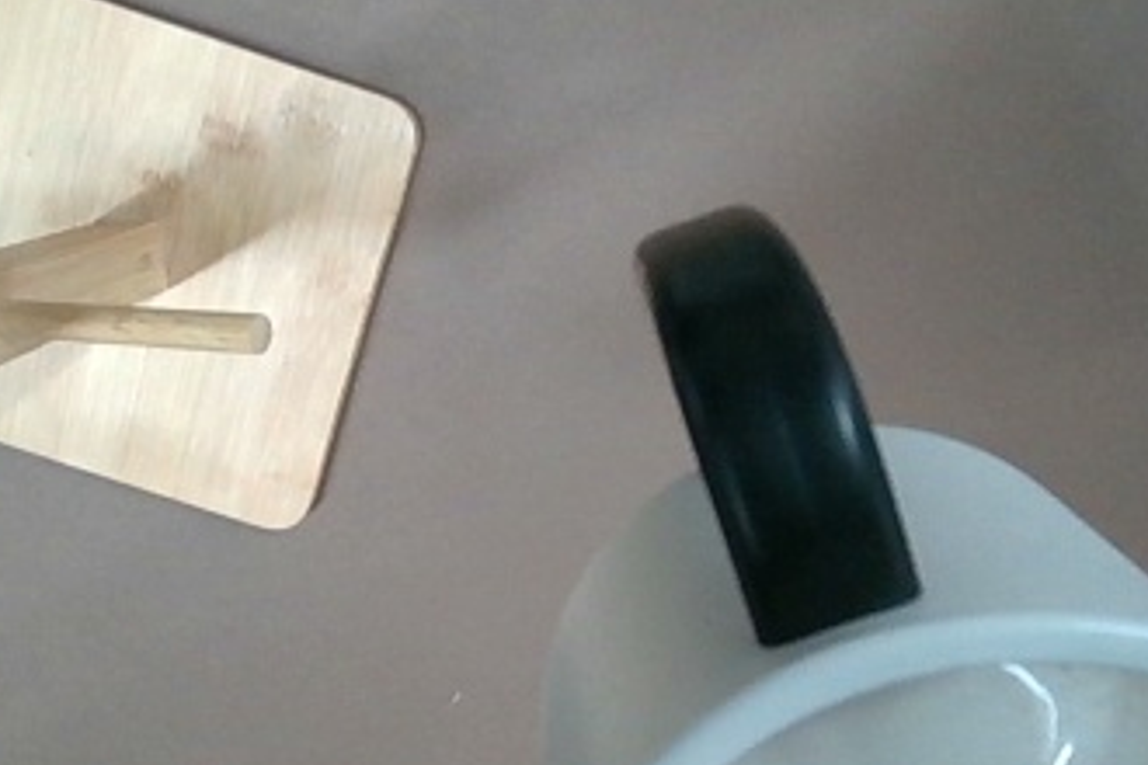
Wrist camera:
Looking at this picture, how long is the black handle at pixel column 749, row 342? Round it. around 4 centimeters
